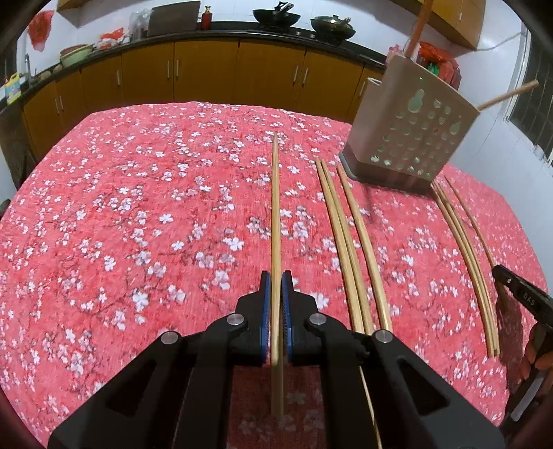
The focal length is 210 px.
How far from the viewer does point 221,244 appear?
14.2cm

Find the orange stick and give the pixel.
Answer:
(418, 27)

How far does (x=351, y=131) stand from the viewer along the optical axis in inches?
8.59

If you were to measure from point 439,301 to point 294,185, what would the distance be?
0.173 m

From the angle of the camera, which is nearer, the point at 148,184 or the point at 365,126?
the point at 148,184

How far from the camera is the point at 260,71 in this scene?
1.003 metres

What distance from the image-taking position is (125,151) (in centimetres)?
19.1

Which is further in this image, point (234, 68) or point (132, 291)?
point (234, 68)

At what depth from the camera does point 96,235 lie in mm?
123

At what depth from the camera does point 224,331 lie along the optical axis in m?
0.071

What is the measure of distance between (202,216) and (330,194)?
0.112 m

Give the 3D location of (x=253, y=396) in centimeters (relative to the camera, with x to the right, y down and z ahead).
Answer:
(-1.2, 9.1, 8.5)

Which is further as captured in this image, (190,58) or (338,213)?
(190,58)

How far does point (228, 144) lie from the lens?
0.221m

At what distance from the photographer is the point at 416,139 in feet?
0.571

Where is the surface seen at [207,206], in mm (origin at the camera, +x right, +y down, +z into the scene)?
(-53, -14, 160)

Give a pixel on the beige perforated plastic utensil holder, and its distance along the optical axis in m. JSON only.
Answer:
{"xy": [414, 127], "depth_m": 0.163}

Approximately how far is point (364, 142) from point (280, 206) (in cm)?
11.1

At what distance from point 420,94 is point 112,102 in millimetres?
1651

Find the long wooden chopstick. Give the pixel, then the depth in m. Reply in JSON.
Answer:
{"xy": [275, 214], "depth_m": 0.162}
